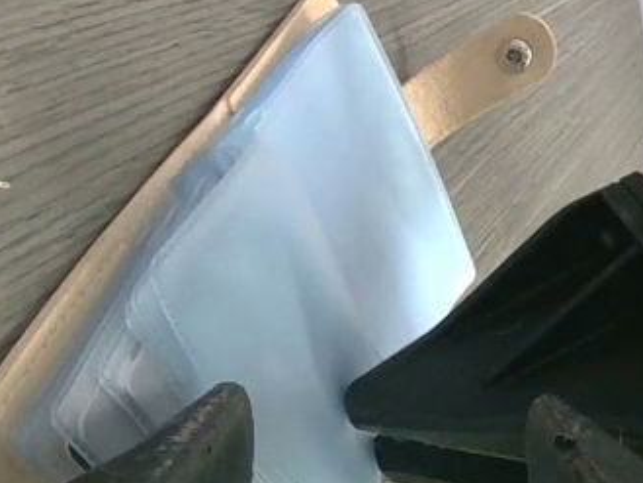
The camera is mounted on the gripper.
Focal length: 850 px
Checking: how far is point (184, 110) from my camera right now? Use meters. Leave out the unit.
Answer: 0.183
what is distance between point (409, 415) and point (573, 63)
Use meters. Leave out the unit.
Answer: 0.262
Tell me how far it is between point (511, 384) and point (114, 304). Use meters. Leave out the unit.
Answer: 0.079
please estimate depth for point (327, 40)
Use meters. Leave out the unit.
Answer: 0.211
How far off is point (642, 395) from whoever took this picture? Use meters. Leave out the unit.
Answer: 0.144
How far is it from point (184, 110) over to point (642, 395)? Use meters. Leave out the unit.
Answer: 0.108
